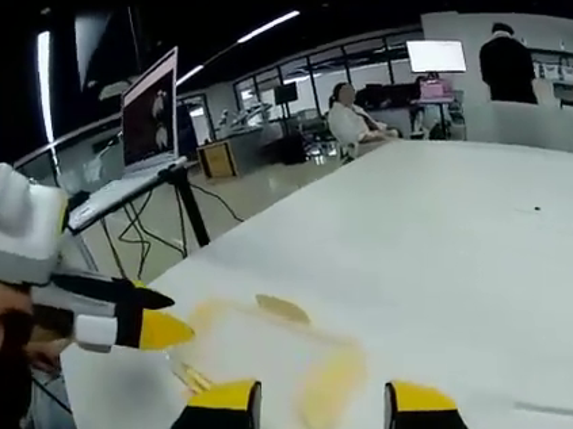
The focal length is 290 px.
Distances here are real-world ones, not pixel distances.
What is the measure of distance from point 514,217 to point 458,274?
0.17 metres

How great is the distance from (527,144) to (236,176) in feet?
12.39

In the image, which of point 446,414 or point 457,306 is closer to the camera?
point 446,414

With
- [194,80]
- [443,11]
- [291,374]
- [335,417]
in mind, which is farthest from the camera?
[194,80]

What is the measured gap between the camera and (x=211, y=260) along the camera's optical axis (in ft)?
1.42

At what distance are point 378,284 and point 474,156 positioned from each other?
1.817ft

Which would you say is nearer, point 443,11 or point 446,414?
point 446,414

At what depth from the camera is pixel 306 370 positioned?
204mm

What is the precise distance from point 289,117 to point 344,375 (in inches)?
176.13

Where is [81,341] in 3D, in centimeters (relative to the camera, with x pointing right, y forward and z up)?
(-15.5, 15.5, -8.7)

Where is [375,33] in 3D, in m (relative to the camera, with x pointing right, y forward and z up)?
(1.396, 3.974, 3.137)

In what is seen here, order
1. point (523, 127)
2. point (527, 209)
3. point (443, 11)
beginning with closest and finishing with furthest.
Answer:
point (527, 209), point (523, 127), point (443, 11)

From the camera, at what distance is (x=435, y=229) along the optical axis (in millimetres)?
346

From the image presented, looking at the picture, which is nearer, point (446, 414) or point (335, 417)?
point (446, 414)

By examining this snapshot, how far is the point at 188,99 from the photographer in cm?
492.0

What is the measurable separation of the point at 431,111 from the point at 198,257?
141.41 inches

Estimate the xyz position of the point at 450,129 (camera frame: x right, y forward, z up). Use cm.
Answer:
(187.0, 283.8, 104.9)

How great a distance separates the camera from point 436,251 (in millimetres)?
301

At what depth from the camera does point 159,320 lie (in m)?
0.19

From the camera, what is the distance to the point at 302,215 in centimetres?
50.3

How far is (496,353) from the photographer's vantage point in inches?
6.10

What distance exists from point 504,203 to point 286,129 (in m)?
4.22

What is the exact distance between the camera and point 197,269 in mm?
419
